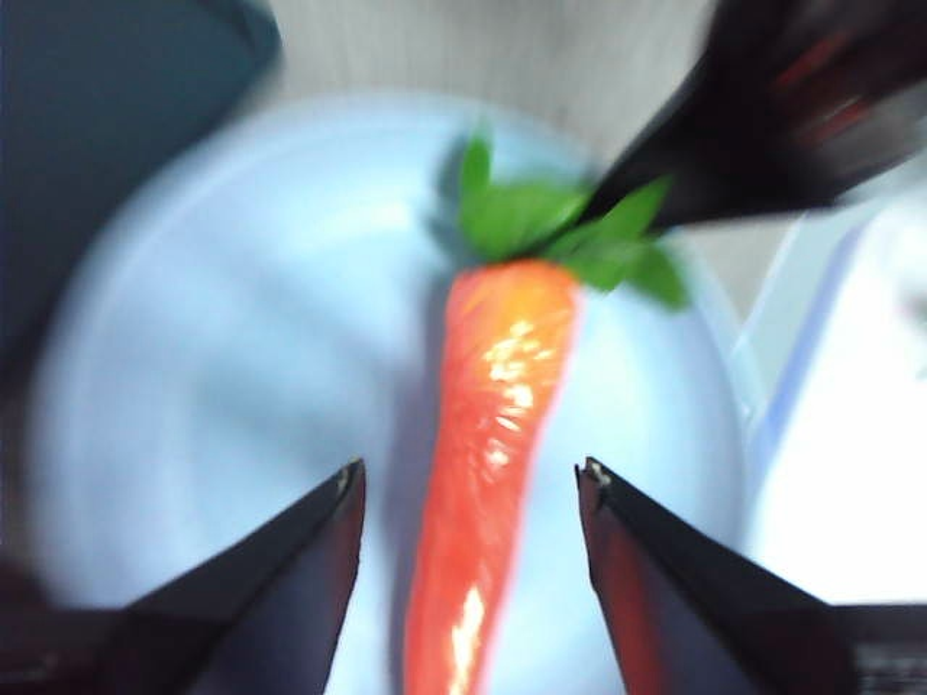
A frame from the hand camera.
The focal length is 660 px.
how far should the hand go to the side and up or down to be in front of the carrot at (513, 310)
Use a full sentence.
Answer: To aim the arm at the carrot at (513, 310), jog it 0.5in right and 0.2in up.
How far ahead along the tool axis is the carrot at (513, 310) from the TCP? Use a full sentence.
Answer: Counting only the direction the gripper points, the carrot at (513, 310) is ahead of the jaw tips by 3.8in.
